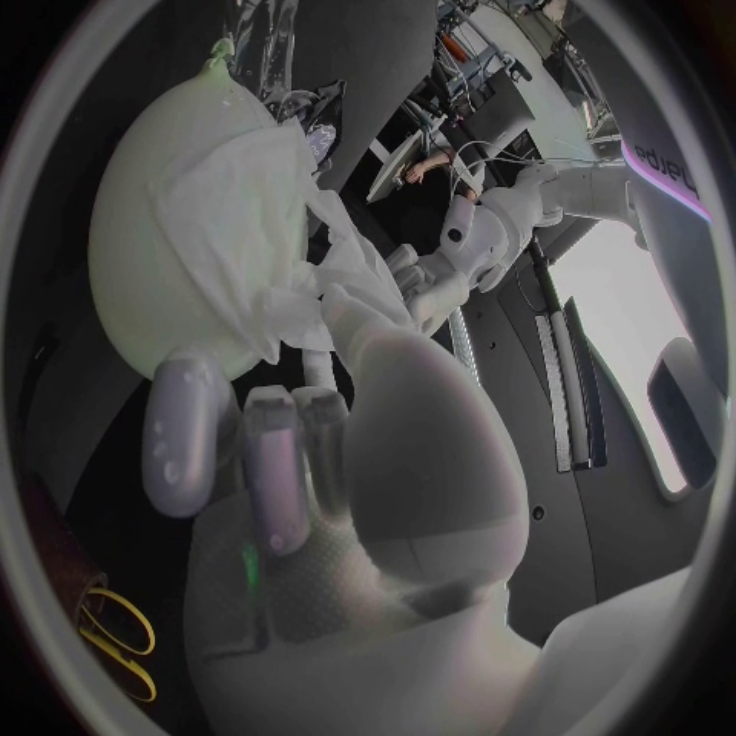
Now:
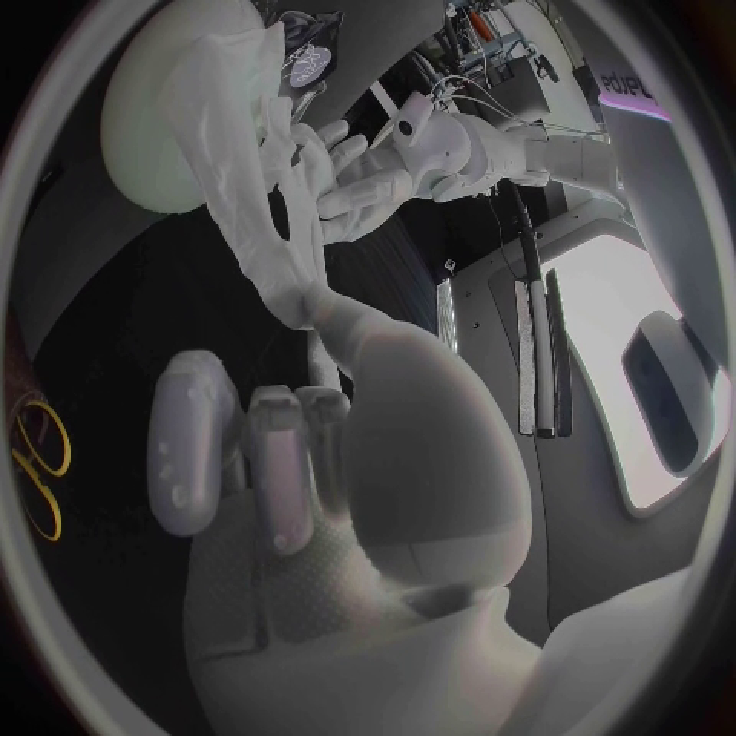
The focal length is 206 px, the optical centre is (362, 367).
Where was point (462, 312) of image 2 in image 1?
[475, 332]
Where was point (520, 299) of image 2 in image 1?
[543, 334]
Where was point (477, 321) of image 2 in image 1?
[493, 341]
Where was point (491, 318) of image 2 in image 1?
[506, 335]
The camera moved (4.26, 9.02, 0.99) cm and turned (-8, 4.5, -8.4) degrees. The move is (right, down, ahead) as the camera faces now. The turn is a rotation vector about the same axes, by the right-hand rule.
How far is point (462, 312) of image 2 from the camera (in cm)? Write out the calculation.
Match in image 1: (475, 332)
Lens distortion: too large to triangulate
Depth ≈ 214.8 cm
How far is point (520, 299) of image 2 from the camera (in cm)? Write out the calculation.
Match in image 1: (543, 334)
Lens distortion: too large to triangulate
Depth ≈ 47.0 cm
